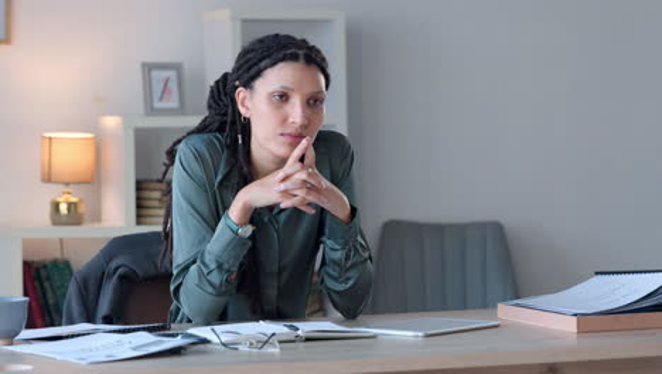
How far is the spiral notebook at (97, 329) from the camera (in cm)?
411.3
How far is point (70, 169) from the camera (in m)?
5.683
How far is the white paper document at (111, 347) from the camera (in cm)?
358.0
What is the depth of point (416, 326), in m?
4.124
